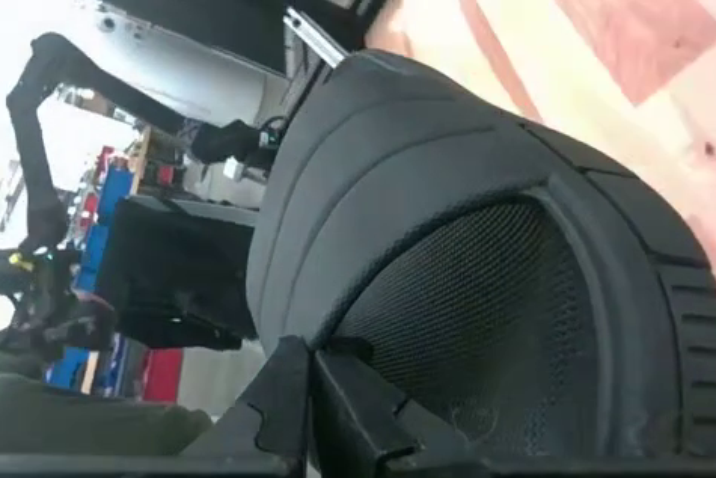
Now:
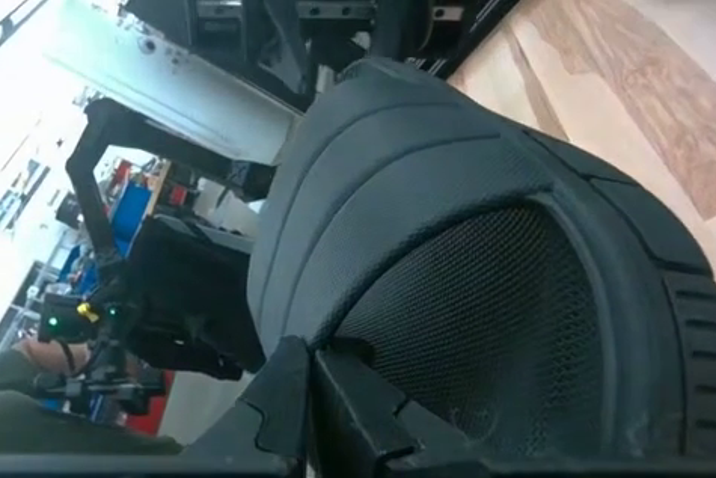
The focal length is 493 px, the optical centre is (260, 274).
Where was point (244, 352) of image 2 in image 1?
[240, 322]
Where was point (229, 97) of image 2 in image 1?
[199, 64]
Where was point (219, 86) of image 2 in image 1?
[186, 55]
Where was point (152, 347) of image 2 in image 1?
[147, 327]
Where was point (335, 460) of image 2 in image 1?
on the gripper
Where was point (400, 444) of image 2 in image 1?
on the gripper
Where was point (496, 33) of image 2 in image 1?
out of view
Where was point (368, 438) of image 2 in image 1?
on the gripper
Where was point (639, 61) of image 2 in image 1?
out of view
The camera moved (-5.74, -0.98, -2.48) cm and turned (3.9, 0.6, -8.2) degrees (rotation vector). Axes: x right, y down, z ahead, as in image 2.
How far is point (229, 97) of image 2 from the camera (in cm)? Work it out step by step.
Same point in image 1: (199, 64)
Lens distortion: small
With the camera's turn undone = (199, 64) rotated by (-3.9, -0.6, 8.2) degrees = (223, 96)
Disparity in x = 223 − 229 = -6 px, too small to triangulate
Depth by eye ≈ 433.0 cm
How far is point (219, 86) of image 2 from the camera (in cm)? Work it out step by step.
Same point in image 1: (186, 55)
Lens distortion: small
With the camera's turn undone = (186, 55) rotated by (-3.9, -0.6, 8.2) degrees = (212, 85)
Disparity in x = 212 − 219 = -7 px, too small to triangulate
Depth by eye ≈ 429.2 cm
